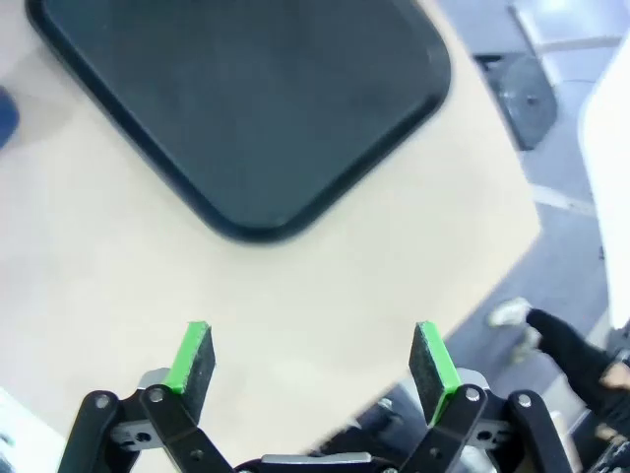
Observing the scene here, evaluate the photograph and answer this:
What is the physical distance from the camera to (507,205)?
0.376 meters

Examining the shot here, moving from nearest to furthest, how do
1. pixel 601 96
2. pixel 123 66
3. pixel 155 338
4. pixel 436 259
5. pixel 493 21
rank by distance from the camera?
pixel 123 66 < pixel 155 338 < pixel 436 259 < pixel 601 96 < pixel 493 21

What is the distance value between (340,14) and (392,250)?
22.5cm

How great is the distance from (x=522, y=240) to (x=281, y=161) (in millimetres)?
321

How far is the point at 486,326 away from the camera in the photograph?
67.20 inches

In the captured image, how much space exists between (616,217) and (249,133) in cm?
65.8

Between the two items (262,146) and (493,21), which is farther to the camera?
(493,21)

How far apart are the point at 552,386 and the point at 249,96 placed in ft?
10.037

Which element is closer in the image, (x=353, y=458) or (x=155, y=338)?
(x=353, y=458)

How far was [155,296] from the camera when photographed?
0.283 metres

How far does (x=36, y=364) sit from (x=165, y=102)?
278 millimetres

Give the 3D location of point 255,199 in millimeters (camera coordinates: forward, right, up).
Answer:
(283, -48, 37)

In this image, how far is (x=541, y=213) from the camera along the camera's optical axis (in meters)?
1.663

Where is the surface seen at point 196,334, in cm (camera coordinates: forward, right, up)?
(12.1, -4.3, -3.2)

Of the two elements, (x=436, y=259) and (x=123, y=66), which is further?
(x=436, y=259)

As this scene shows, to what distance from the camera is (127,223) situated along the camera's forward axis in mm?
260

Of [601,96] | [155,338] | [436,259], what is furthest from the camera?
[601,96]

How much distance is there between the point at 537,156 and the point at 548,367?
1.588 m

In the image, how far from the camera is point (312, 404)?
0.371m

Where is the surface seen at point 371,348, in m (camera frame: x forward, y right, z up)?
(0.372, 0.060, -0.111)

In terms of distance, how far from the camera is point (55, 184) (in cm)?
23.0

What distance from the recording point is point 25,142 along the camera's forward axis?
21.1 cm

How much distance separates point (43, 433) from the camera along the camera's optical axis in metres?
0.287
